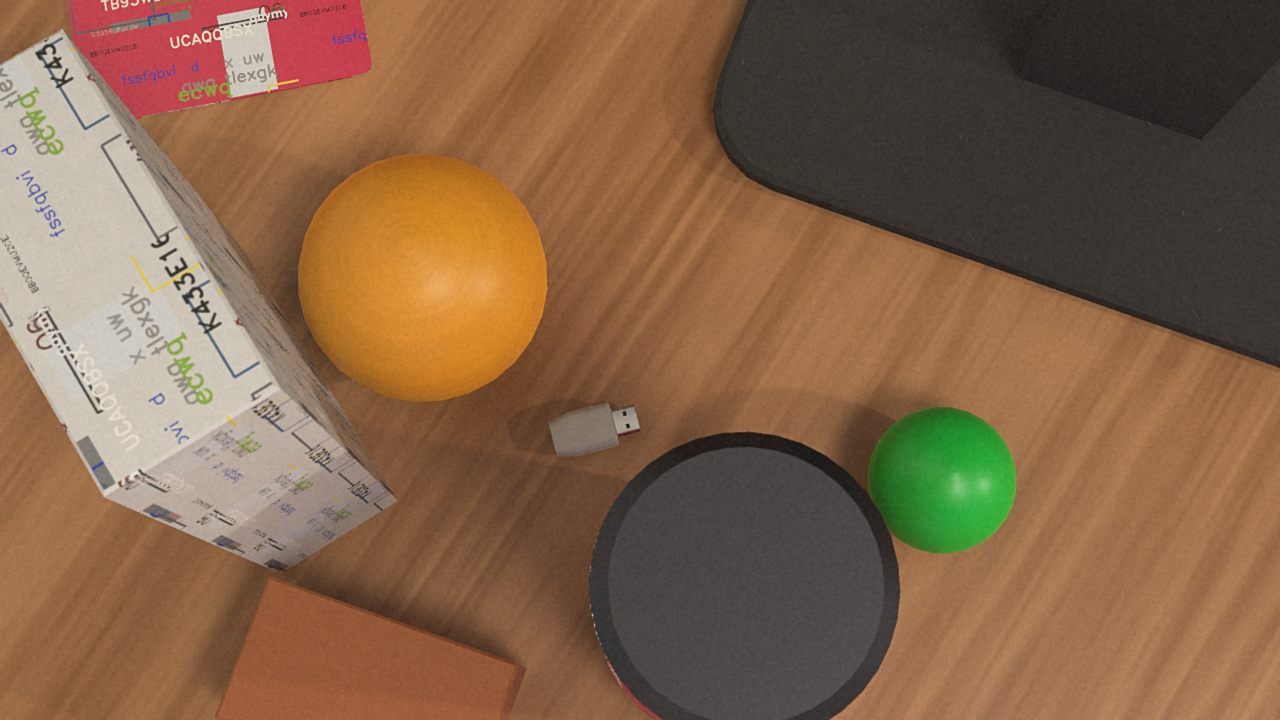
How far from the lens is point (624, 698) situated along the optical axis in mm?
481

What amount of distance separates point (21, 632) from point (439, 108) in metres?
0.190

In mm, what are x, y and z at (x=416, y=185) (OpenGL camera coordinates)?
(-57, 45, -446)

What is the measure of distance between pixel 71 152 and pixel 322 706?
17.1 centimetres

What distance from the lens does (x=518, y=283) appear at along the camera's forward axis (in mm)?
451

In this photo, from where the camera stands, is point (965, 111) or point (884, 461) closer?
point (884, 461)

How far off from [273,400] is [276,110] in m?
0.204

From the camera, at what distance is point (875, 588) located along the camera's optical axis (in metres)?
0.366

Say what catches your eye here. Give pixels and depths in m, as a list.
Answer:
- can (744, 583): 0.366 m
- ball (942, 479): 0.454 m

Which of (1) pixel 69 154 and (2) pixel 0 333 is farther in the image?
(2) pixel 0 333

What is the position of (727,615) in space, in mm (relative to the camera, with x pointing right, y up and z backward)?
(18, -53, -364)

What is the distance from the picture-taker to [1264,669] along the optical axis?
0.483m

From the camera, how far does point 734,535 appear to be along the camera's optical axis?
1.207ft

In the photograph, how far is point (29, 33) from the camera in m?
0.520

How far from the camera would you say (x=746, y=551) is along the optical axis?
367 mm

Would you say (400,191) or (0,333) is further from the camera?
(0,333)

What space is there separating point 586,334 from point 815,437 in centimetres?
7.2

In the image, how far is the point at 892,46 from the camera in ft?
1.672
